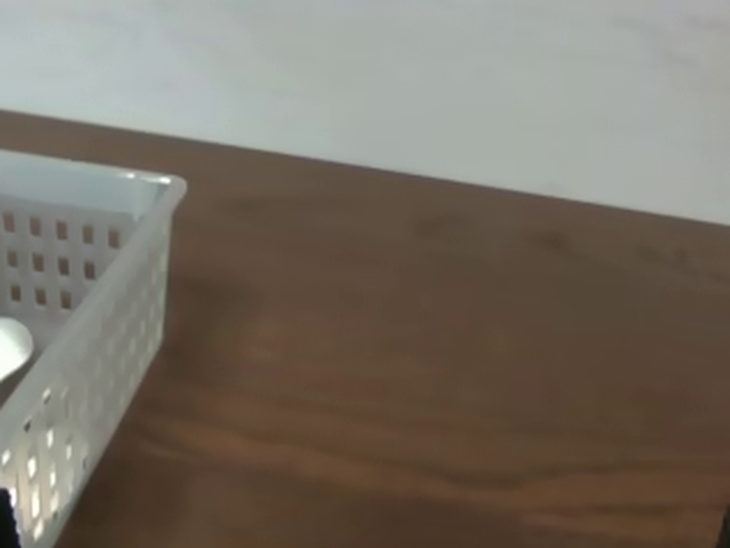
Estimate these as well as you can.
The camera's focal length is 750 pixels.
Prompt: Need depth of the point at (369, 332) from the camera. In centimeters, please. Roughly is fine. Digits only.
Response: 43

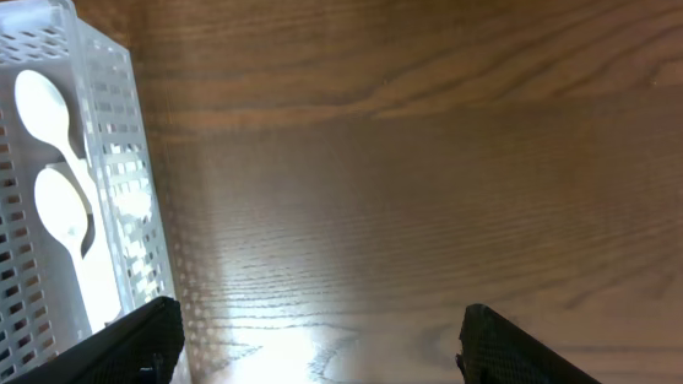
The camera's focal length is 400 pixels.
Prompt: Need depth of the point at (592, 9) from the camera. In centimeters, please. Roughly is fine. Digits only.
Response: 32

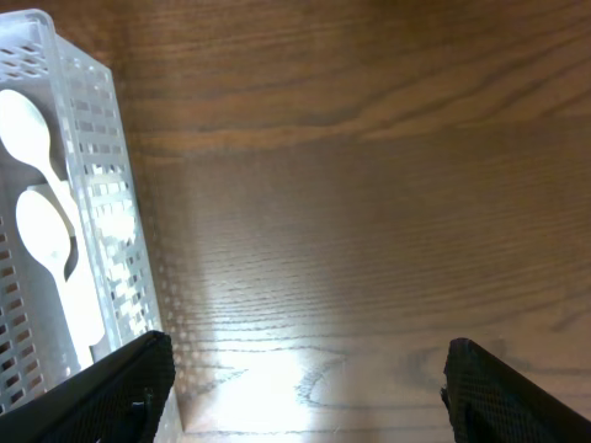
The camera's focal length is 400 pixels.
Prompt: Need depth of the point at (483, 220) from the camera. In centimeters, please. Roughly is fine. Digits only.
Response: 32

